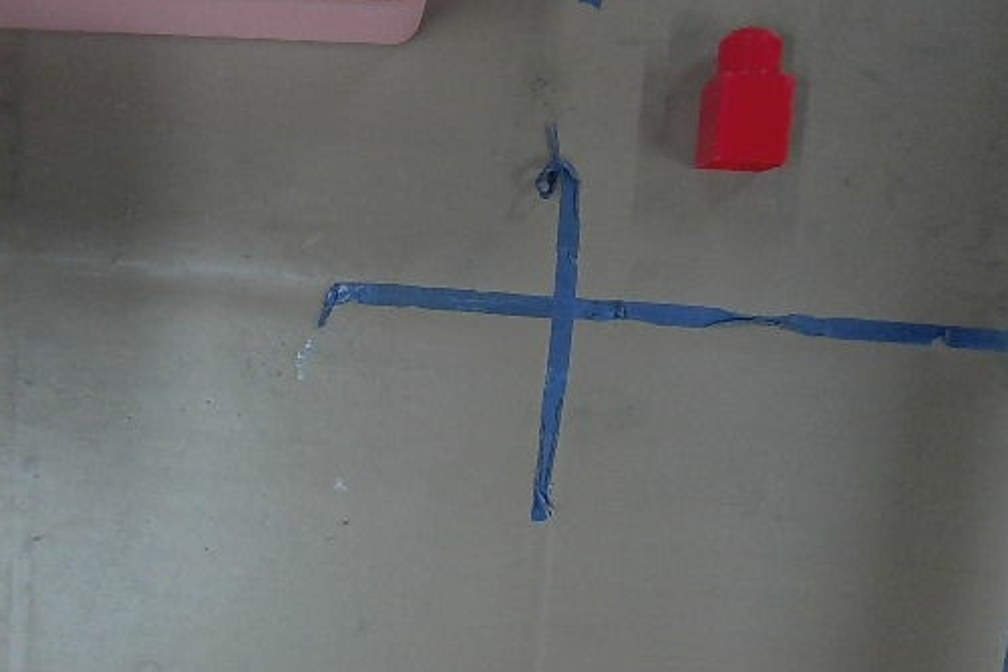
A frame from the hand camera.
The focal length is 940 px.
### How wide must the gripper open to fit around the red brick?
3.7 centimetres

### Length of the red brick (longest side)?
6.2 centimetres

